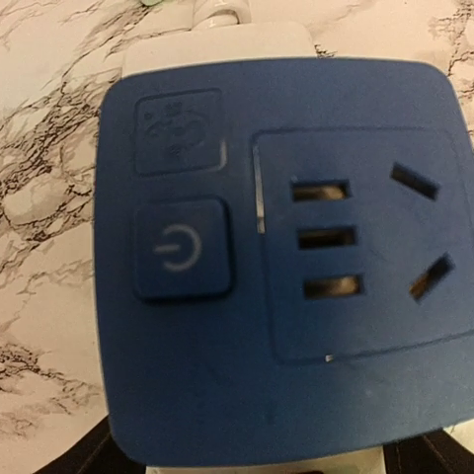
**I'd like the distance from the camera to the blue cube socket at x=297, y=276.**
About 4.2 cm from the camera.

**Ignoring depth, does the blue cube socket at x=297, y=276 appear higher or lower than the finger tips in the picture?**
The blue cube socket at x=297, y=276 is higher in the picture.

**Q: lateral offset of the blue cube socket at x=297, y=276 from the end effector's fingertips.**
Maybe 0.4 cm right.

